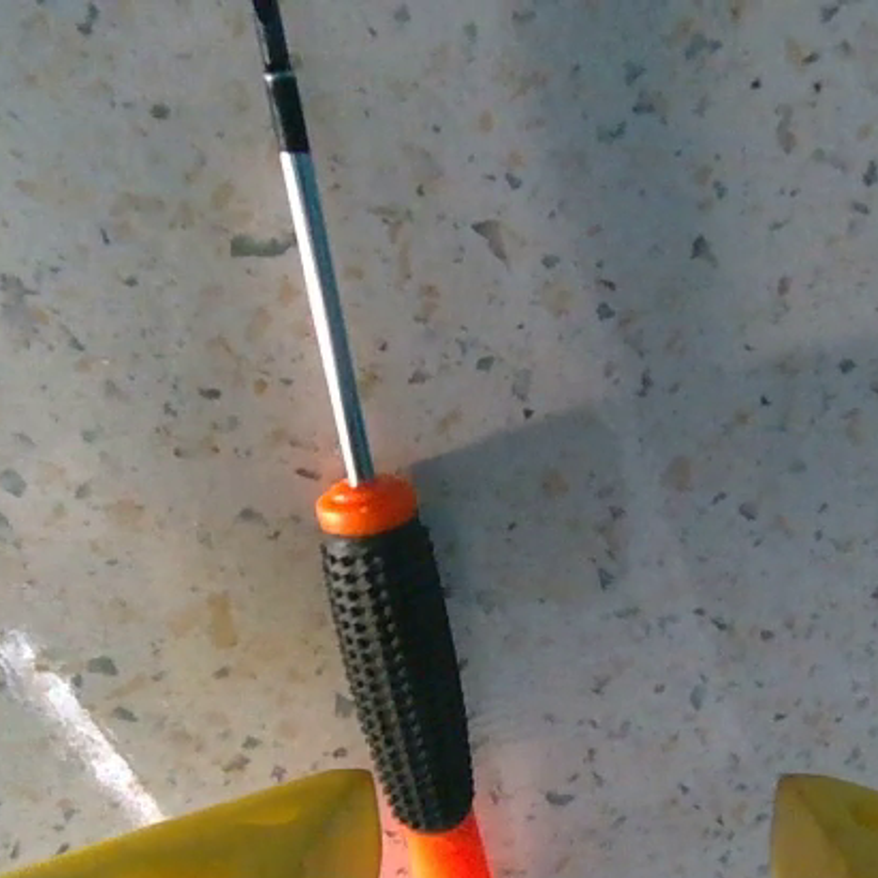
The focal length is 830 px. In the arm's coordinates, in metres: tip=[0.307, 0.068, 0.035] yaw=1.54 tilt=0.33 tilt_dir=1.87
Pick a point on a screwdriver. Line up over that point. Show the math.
Screwdriver: at (383, 586)
Going straight down, the gripper lands at: (517, 693)
Offset right in the picture ~ -0.018 m
Offset up in the picture ~ 0.024 m
Picture right, in the arm's axes = (cos(yaw), sin(yaw)) = (cos(1.54), sin(1.54)) = (0.031, 1.000)
Picture up, in the arm's axes = (-sin(yaw), cos(yaw)) = (-1.000, 0.031)
Move = offset right * picture right + offset up * picture up = -0.018 * (0.031, 1.000) + 0.024 * (-1.000, 0.031) = (-0.025, -0.017) m
New position = tip + move = (0.307, 0.068) + (-0.025, -0.017) = (0.282, 0.051) m
Distance to move = sqrt((-0.025)**2 + (-0.017)**2) = 0.030 m
Lined up to begin with (within 0.02 m)? 0.030 >= 0.02, so no
